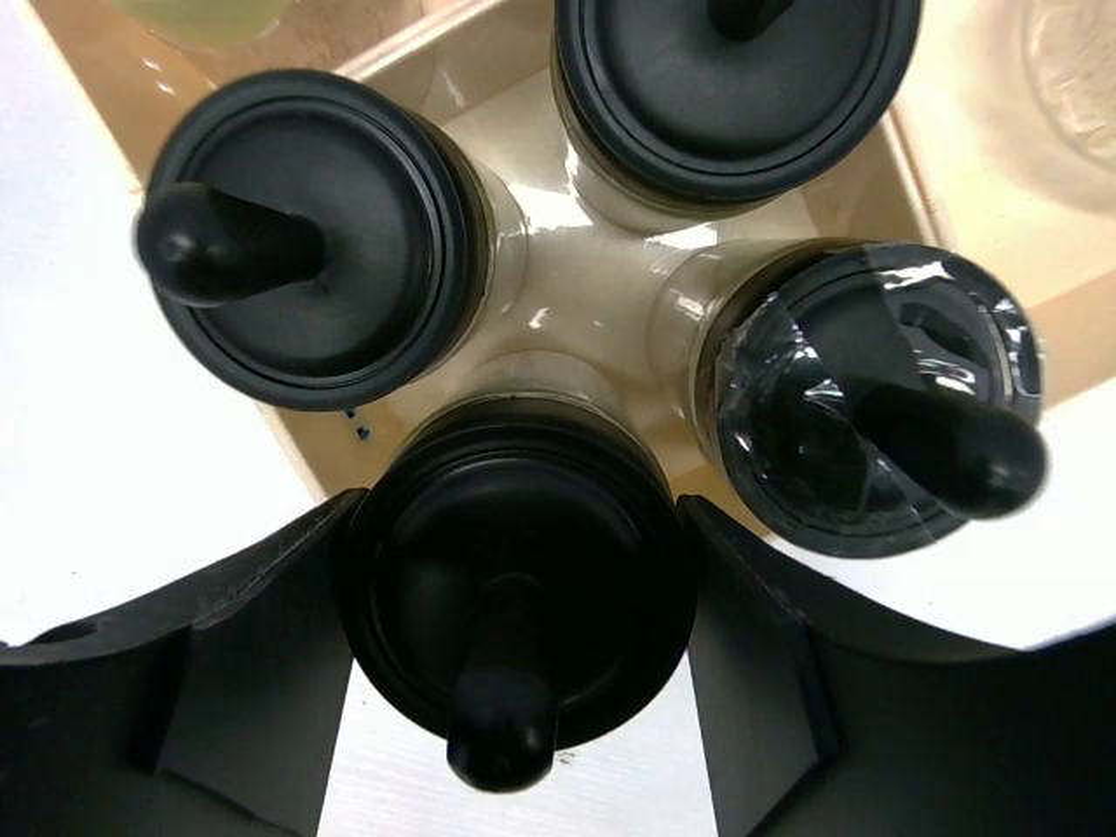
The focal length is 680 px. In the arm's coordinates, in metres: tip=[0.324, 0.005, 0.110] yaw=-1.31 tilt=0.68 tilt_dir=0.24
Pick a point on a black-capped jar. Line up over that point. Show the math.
Black-capped jar: pixel (506, 602)
Going straight down, the gripper lands at: (525, 507)
Offset right in the picture ≈ -0.001 m
Offset up in the picture ≈ -0.002 m
Picture right, in the arm's axes = (cos(yaw), sin(yaw)) = (cos(-1.31), sin(-1.31)) = (0.258, -0.966)
Picture up, in the arm's axes = (-sin(yaw), cos(yaw)) = (0.966, 0.258)
Move = offset right × picture right + offset up × picture up = -0.001 × (0.258, -0.966) + (-0.002) × (0.966, 0.258) = (-0.002, 0.000) m
New position = tip + move = (0.324, 0.005) + (-0.002, 0.000) = (0.322, 0.005) m
Distance to move = √((-0.002)² + 0.000²) = 0.002 m
Lined up before the move (within 0.02 m)? 0.002 < 0.02, so yes
